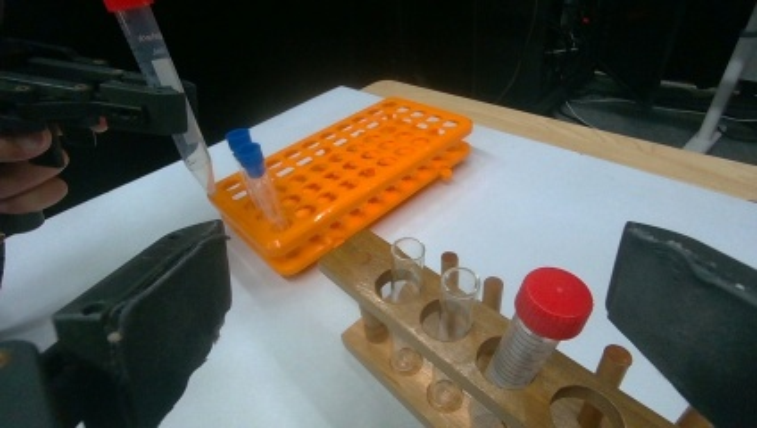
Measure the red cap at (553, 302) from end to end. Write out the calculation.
True size ≈ 2.2 cm
Opposite edges: (538, 334), (568, 273)
Size in pixels = √((568 − 538)² + (334 − 273)²) = 68 px
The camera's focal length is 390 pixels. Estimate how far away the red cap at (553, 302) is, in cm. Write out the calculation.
Depth = focal length × true size / size in pixels = 390 × 2.2 / 68 = 12.6 cm
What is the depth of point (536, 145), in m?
0.428
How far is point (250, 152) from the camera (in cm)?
24.7
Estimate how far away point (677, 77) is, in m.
1.802
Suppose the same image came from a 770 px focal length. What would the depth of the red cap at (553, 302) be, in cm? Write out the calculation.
Depth = focal length × true size / size in pixels = 770 × 2.2 / 68 = 24.9 cm
